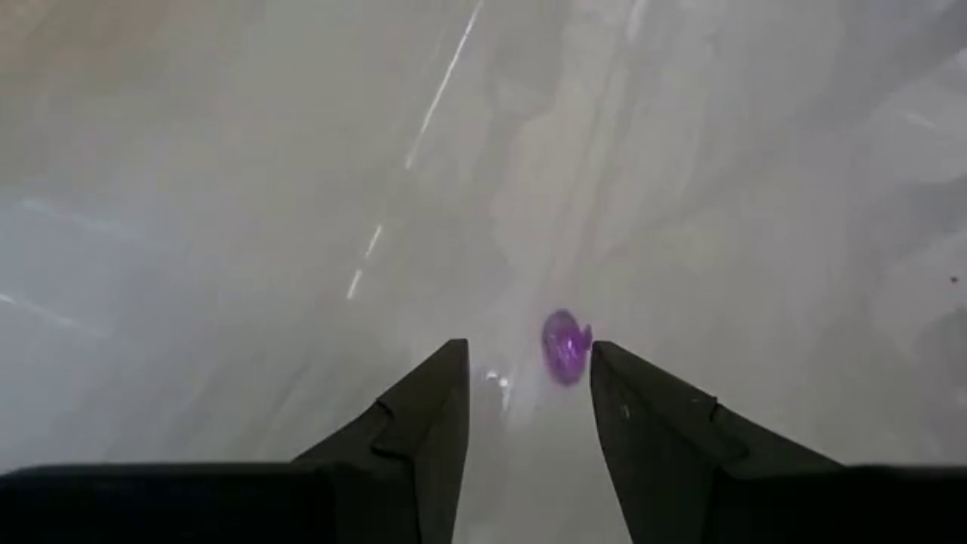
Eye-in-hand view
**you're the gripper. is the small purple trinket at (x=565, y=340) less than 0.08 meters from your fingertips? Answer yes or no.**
yes

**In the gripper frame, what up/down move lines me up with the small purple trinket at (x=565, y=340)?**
down 0.022 meters

